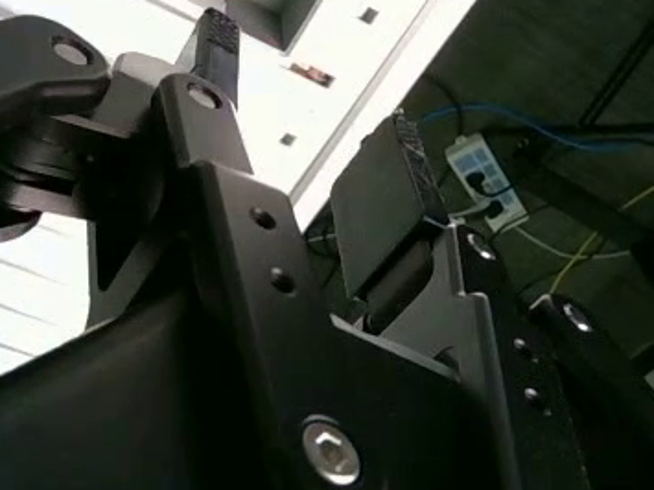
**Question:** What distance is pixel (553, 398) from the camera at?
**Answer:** 10.0 centimeters

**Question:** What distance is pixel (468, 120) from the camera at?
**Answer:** 137.4 centimeters

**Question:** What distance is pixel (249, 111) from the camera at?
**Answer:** 38.6 centimeters

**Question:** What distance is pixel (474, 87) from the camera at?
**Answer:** 133.5 centimeters

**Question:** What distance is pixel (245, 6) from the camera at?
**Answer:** 33.4 centimeters

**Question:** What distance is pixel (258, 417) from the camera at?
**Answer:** 7.0 centimeters

